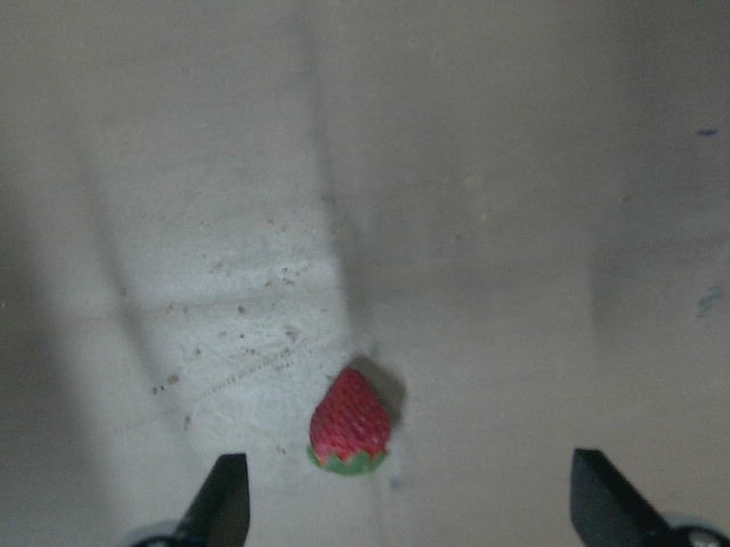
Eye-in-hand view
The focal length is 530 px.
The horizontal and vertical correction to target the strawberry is 0.02 meters left and 0.00 meters up.
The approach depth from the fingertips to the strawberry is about 0.03 meters.
